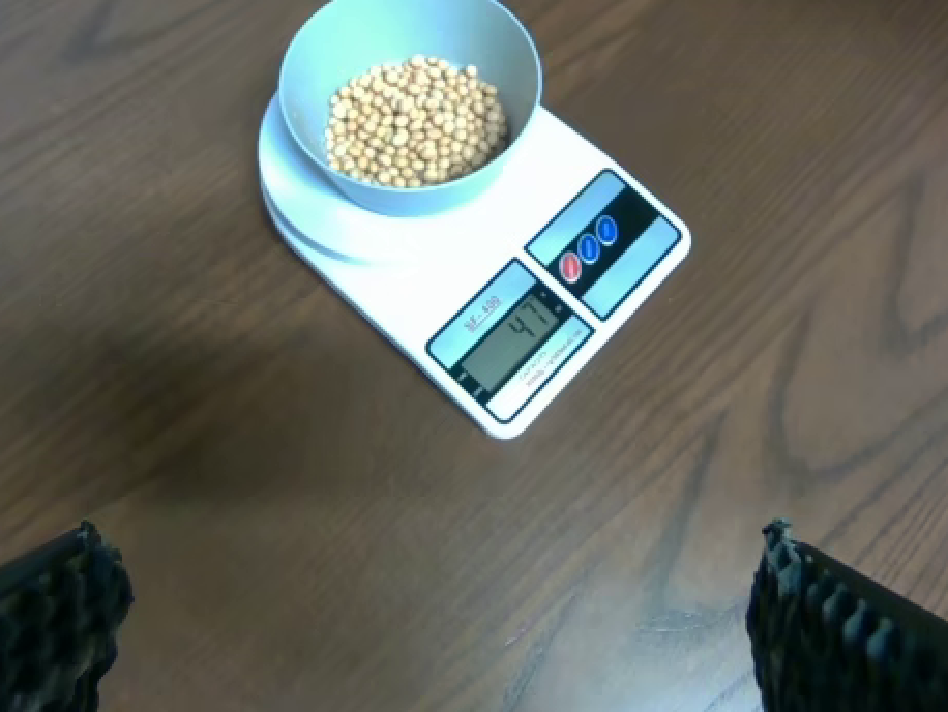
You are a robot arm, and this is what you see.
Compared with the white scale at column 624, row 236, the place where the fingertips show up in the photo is lower.
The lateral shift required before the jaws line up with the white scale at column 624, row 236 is 10 centimeters right.
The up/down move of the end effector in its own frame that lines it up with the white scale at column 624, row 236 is 3 centimeters down.
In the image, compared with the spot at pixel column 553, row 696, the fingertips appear higher.
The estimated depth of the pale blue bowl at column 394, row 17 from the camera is 34 centimeters.
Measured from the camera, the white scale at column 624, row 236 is 35 centimeters away.
